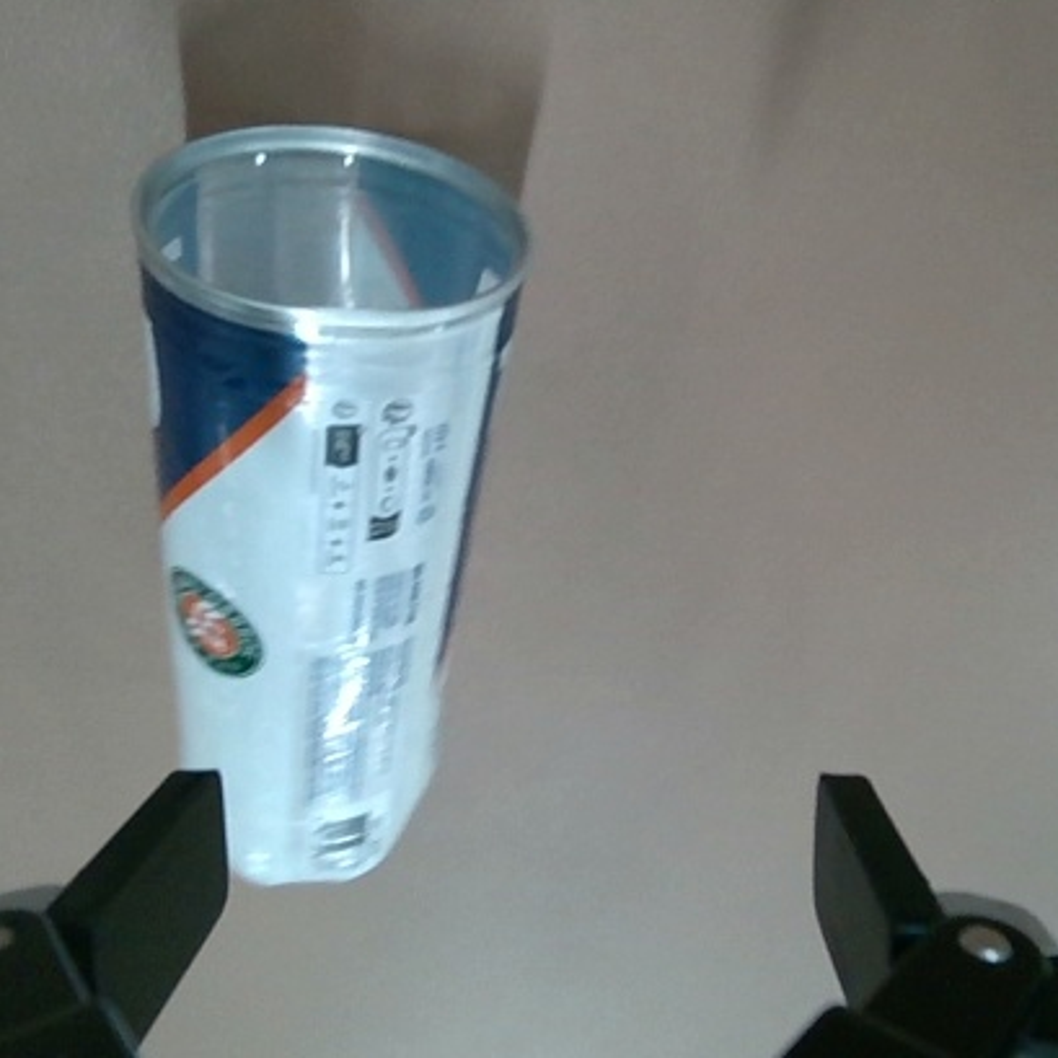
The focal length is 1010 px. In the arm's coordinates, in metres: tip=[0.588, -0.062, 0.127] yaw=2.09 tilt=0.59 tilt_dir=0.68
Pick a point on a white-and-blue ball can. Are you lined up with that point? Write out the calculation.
White-and-blue ball can: at (332, 544)
Where the gripper would land: (483, 377)
Offset right in the picture ≈ -0.033 m
Offset up in the picture ≈ 0.011 m (measured parallel to the ground, though from here the point appears below the landing spot)
Picture right, in the arm's axes = (cos(yaw), sin(yaw)) = (cos(2.09), sin(2.09)) = (-0.496, 0.868)
Picture up, in the arm's axes = (-sin(yaw), cos(yaw)) = (-0.868, -0.496)
Move = offset right * picture right + offset up * picture up = -0.033 * (-0.496, 0.868) + 0.011 * (-0.868, -0.496) = (0.007, -0.034) m
Target = tip + move = (0.588, -0.062) + (0.007, -0.034) = (0.595, -0.096) m
Distance to move = sqrt(0.007^2 + (-0.034)^2) = 0.035 m
Lined up (within 0.02 m)? 0.035 >= 0.02, so no
